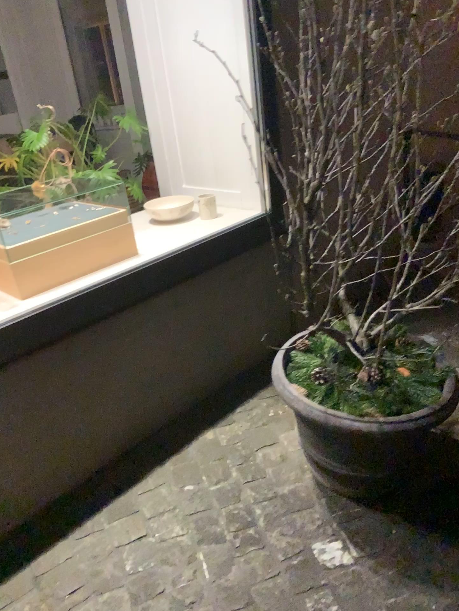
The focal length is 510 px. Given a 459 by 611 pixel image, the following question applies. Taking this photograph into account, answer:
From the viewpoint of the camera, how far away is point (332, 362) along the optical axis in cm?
162

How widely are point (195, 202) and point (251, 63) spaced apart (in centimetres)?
67

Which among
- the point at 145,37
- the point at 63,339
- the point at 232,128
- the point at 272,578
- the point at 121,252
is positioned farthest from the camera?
the point at 145,37

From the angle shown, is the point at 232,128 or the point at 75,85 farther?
the point at 232,128

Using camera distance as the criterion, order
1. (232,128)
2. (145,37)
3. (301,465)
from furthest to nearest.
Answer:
(145,37) → (232,128) → (301,465)

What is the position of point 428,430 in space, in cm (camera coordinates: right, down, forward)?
(57, 36, 147)

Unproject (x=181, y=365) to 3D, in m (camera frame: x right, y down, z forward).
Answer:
(-0.19, 0.24, 2.02)

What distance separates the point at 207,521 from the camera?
5.32 ft

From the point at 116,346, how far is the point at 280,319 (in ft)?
3.02

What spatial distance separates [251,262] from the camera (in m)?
2.19

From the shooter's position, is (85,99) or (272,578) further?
(85,99)

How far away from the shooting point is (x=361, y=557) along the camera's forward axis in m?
1.49

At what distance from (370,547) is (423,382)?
1.67ft

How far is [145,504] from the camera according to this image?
1.69 m

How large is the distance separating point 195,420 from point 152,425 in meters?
0.18

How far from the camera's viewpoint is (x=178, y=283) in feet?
6.27

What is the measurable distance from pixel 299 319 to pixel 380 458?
90cm

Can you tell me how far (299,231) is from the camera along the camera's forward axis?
1.64 m

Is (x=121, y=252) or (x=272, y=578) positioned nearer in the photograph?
(x=272, y=578)

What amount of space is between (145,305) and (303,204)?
65 centimetres

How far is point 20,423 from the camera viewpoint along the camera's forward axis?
1559 millimetres

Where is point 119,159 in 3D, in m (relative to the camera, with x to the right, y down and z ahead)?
(-0.63, -0.84, 2.93)

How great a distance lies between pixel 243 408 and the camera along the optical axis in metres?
2.10
